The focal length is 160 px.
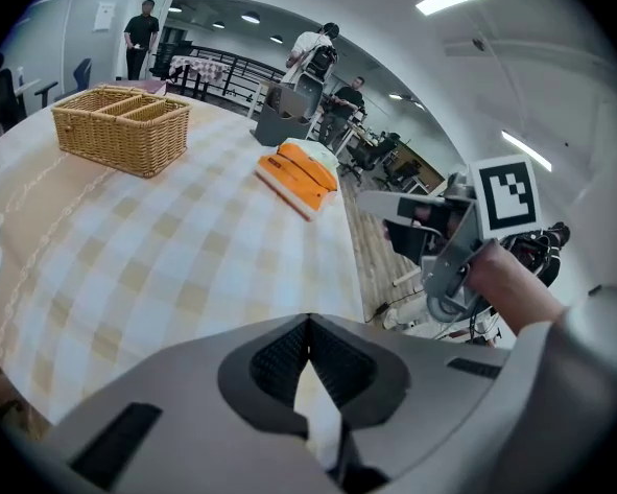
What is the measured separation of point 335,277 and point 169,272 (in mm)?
230

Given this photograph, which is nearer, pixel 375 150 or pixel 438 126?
pixel 375 150

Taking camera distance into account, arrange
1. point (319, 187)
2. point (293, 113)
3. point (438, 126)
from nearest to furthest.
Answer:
point (319, 187)
point (293, 113)
point (438, 126)

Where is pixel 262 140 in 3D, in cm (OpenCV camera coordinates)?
(-13.0, -29.8, 38.0)

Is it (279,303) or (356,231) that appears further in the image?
(356,231)

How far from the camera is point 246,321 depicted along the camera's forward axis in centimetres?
15.9

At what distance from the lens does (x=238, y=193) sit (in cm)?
24.9

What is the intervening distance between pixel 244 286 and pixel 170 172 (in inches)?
8.94

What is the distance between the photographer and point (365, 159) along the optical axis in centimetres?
244.5

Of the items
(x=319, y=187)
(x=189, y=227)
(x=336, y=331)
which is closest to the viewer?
(x=336, y=331)

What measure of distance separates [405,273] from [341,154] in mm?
2817

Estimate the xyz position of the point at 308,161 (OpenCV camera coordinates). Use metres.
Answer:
(0.000, -0.160, 0.271)

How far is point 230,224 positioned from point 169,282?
11.1 centimetres

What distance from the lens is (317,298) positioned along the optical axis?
0.22 metres

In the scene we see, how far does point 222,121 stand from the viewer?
361mm

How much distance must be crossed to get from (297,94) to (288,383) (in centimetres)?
60.5

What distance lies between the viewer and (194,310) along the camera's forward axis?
136mm

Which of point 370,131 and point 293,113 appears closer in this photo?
point 293,113

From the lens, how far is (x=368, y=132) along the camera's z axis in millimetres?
2873

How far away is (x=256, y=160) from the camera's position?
329 mm

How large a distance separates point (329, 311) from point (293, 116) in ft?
1.64

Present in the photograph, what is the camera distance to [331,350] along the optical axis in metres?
0.08

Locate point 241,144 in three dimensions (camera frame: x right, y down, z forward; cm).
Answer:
(-17.1, -25.9, 33.8)
